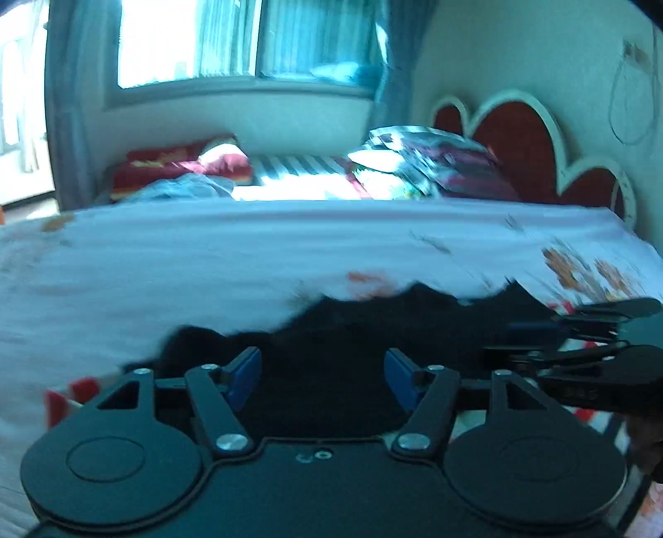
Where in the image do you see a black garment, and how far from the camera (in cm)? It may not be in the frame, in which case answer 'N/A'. (332, 351), 22.7 centimetres
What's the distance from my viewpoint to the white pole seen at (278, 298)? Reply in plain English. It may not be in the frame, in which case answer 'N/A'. N/A
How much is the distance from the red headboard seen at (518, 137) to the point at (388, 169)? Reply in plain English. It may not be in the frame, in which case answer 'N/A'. Taking depth into account, the red headboard seen at (518, 137) and the point at (388, 169) are 76.4 centimetres apart.
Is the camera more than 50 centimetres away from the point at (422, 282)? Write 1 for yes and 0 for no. 0
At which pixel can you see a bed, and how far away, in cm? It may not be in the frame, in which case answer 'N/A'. (248, 248), 33.3 centimetres
